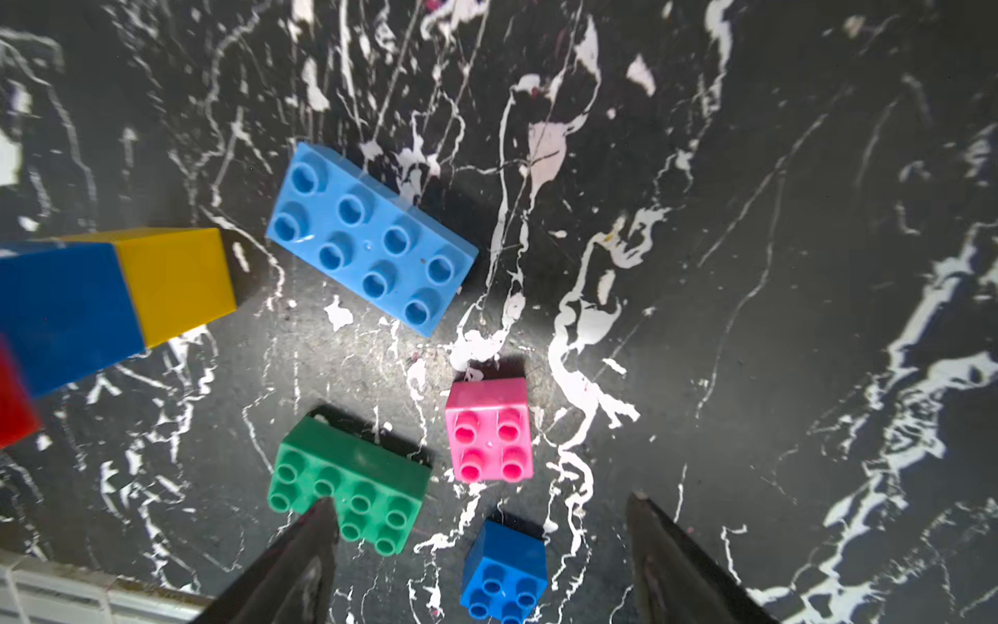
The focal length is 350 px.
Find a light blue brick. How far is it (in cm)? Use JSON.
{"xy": [373, 237], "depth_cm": 11.4}
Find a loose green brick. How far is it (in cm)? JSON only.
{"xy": [351, 475], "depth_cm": 14.6}
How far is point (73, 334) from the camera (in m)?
0.091
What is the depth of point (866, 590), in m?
0.165
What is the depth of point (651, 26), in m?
0.107
